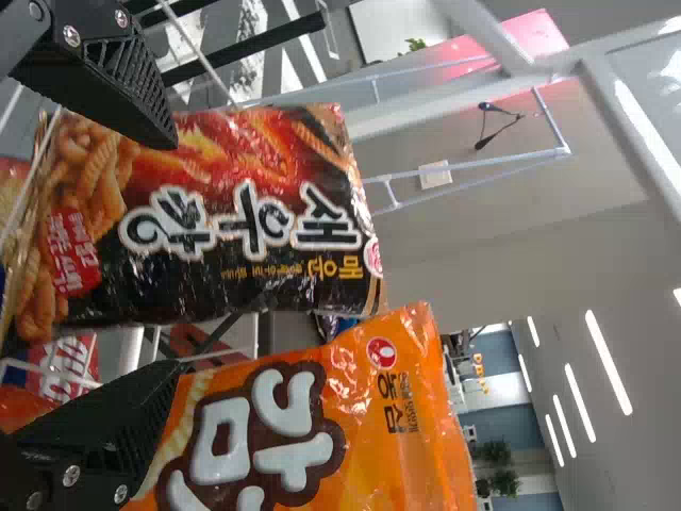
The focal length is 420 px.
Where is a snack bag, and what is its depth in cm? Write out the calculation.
Location: (247, 218)
Edge pixels: (35, 229), (365, 202)
Apparent span = √((365 - 35)² + (229 - 202)²) = 331 px
Real span ≈ 18.9 cm
Depth = focal length × real span / apparent span = 420 × 18.9 / 331 = 24.0 cm
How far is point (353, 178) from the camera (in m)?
0.285
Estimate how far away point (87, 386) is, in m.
0.260
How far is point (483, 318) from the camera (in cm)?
176.8
